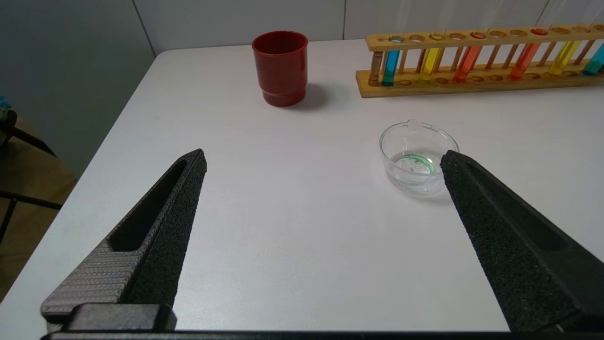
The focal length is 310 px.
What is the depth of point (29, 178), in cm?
151.5
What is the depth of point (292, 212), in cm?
34.5
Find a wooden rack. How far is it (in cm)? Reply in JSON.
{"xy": [487, 77], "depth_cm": 49.5}
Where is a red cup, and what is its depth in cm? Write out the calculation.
Pixel: (280, 46)
Opposite edges: (279, 31), (279, 106)
Apparent span = 106 - 31 = 75 px
Actual span: about 11.4 cm
Depth = focal length * actual span / apparent span = 310 * 11.4 / 75 = 47.1 cm
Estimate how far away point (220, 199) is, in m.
0.363
